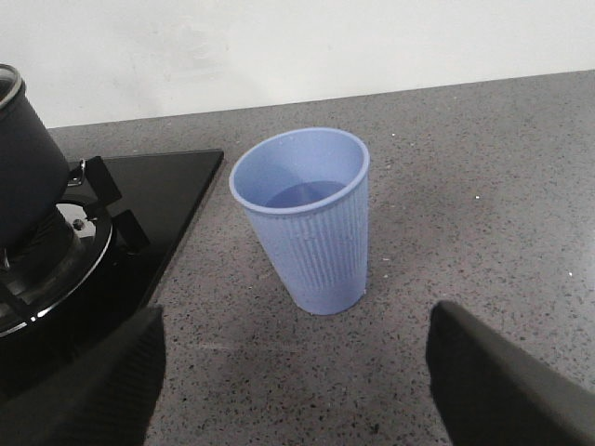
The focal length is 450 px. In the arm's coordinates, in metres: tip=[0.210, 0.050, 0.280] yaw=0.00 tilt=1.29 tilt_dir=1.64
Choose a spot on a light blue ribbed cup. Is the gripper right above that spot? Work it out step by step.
Light blue ribbed cup: pixel (298, 185)
Spot straight below the gripper: below the image
Offset right in the image ≈ -0.017 m
Offset up in the image ≈ 0.185 m
Image right, in the arm's axes = (cos(yaw), sin(yaw)) = (cos(0.00), sin(0.00)) = (1.000, 0.000)
Image up, in the arm's axes = (-sin(yaw), cos(yaw)) = (0.000, 1.000)
Move = offset right × image right + offset up × image up = -0.017 × (1.000, 0.000) + 0.185 × (0.000, 1.000) = (-0.017, 0.185) m
Goal = tip + move = (0.210, 0.050) + (-0.017, 0.185) = (0.193, 0.235) m
Length of the move = √((-0.017)² + 0.185²) = 0.186 m
Lined up (within 0.02 m)? 0.186 ≥ 0.02, so no
